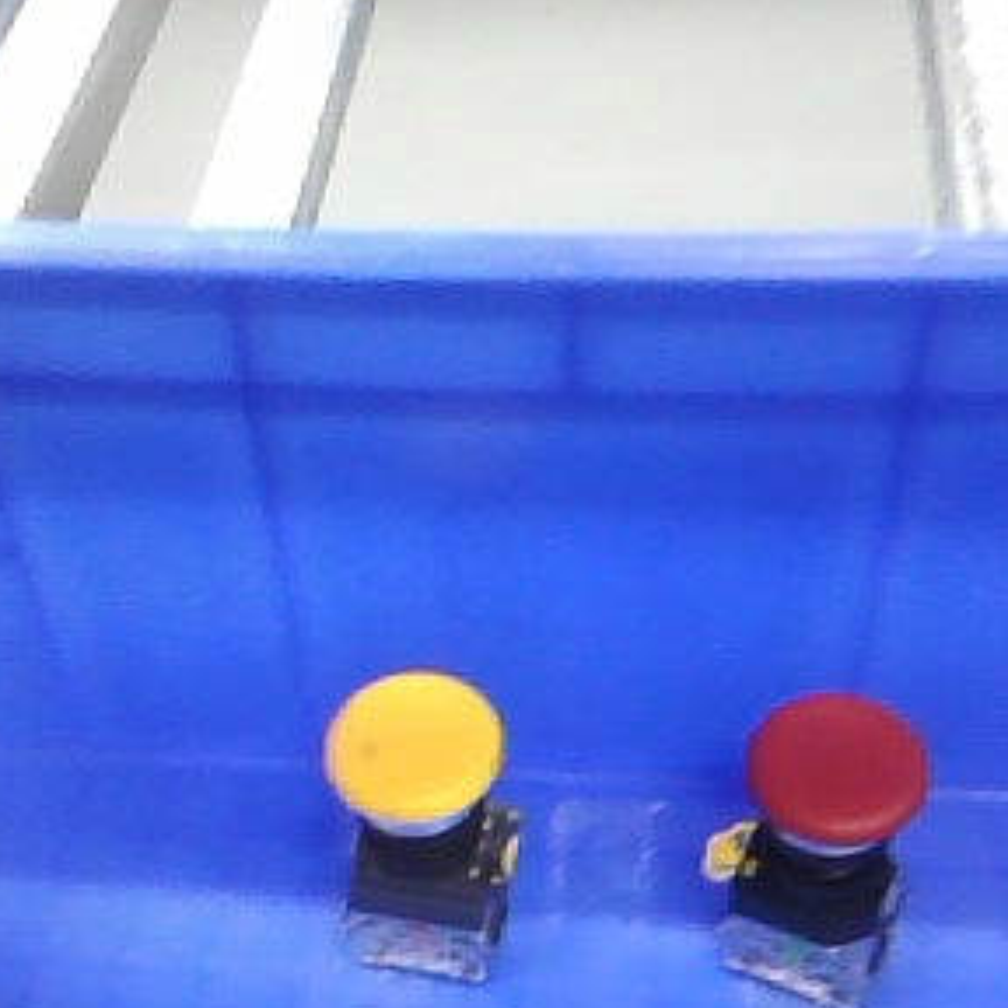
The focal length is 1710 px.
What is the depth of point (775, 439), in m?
0.350
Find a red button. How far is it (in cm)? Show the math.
Location: (838, 764)
Opposite edges: (750, 770), (929, 770)
Size in pixels = 929 - 750 = 179 px
Actual size ~ 3.6 cm
Distance = focal length * actual size / size in pixels = 1710 * 3.6 / 179 = 34.4 cm
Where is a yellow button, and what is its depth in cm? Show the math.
Location: (411, 750)
Opposite edges: (327, 749), (502, 749)
Size in pixels = 502 - 327 = 175 px
Actual size ~ 3.6 cm
Distance = focal length * actual size / size in pixels = 1710 * 3.6 / 175 = 35.2 cm
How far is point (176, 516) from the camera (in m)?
0.385
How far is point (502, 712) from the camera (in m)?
0.423
